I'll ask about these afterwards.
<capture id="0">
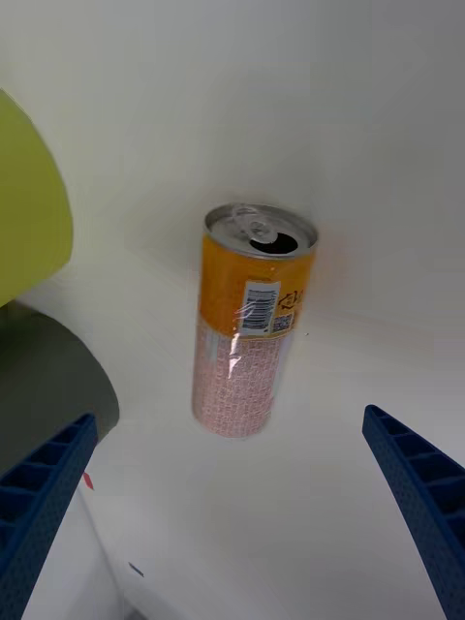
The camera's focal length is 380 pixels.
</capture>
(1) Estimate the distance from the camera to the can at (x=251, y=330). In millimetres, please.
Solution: 175
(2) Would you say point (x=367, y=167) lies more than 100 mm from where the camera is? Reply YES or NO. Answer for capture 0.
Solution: YES.
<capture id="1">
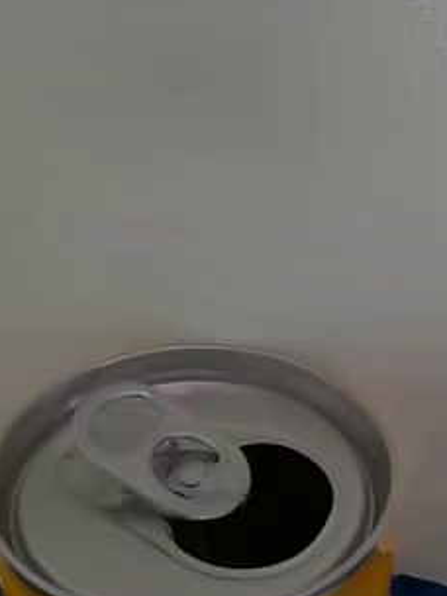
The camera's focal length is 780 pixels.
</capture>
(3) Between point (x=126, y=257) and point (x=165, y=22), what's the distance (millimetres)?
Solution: 35
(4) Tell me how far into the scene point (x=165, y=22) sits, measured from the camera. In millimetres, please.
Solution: 99
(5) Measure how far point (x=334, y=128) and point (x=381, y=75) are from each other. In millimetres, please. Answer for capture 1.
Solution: 9
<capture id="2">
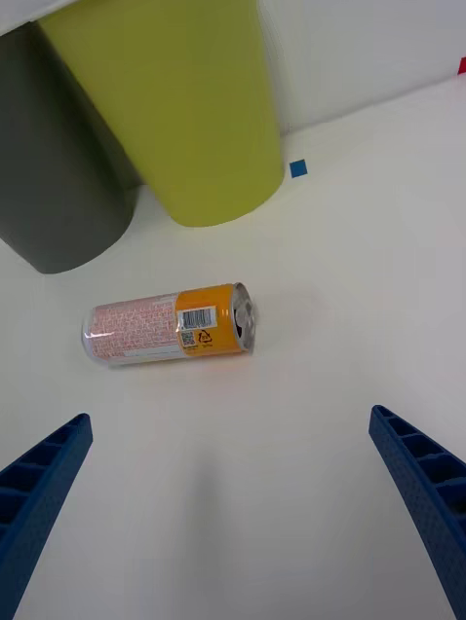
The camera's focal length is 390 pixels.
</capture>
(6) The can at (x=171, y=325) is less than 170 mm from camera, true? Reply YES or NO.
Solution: NO.
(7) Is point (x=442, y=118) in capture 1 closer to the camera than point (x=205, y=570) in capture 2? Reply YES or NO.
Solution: YES.
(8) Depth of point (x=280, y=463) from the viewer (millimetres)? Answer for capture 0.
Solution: 293
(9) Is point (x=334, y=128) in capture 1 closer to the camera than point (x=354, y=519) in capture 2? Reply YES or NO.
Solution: YES.
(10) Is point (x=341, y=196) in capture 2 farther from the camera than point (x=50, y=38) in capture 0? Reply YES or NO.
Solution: YES.
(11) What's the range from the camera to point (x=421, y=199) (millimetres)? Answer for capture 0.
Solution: 153
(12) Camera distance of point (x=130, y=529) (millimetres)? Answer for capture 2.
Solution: 235
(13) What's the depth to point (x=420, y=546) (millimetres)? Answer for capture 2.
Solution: 185
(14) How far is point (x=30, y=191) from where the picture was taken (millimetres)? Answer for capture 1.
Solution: 116
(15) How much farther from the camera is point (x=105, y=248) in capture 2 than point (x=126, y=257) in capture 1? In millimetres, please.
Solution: 368
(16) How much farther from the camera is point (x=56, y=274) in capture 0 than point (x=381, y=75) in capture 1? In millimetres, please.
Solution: 253
